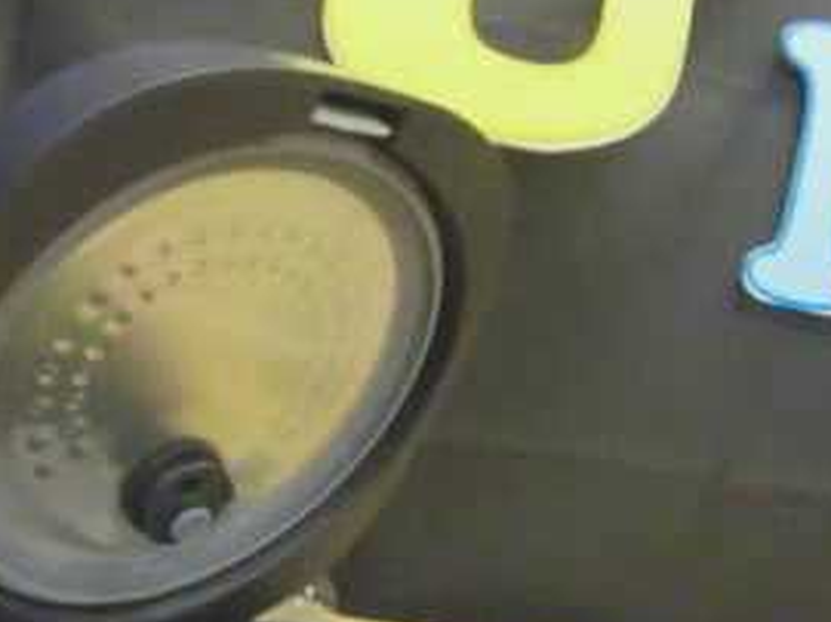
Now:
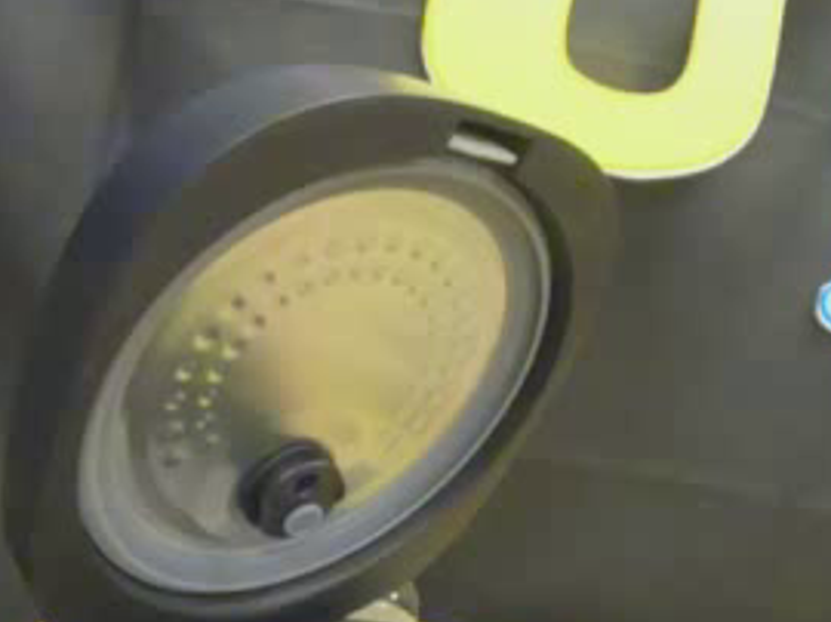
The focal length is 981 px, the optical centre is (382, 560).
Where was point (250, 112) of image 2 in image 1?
[92, 94]
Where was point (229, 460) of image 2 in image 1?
[108, 464]
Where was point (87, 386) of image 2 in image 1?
out of view
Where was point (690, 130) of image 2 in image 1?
[604, 100]
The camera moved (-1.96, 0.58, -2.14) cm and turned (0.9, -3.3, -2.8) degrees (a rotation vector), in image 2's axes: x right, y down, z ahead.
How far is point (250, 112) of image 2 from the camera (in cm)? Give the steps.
Same point in image 1: (92, 94)
Lens distortion: too large to triangulate
Depth by eye ≈ 25.6 cm
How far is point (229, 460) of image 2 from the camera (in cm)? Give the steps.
Same point in image 1: (108, 464)
Lens distortion: too large to triangulate
Depth by eye ≈ 37.7 cm
